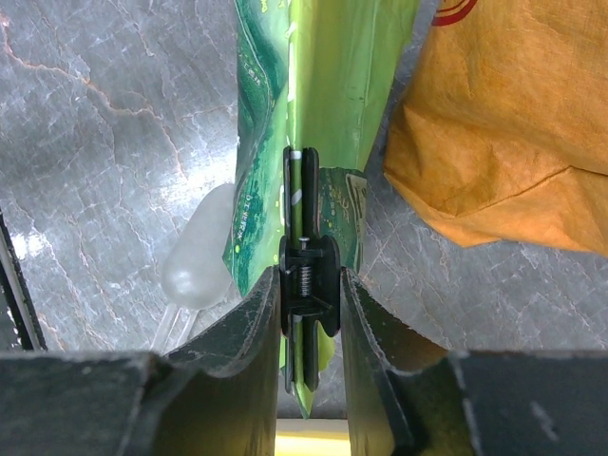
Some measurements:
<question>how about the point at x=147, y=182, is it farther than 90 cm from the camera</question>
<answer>No.</answer>
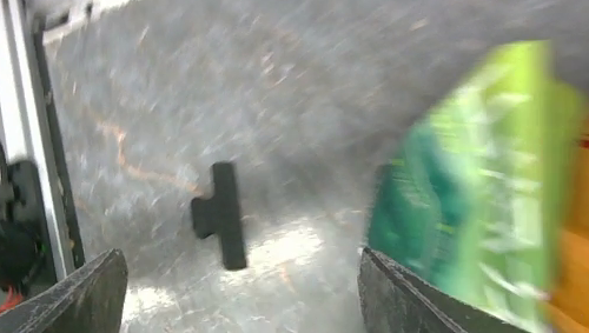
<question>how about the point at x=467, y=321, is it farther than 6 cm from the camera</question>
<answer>Yes.</answer>
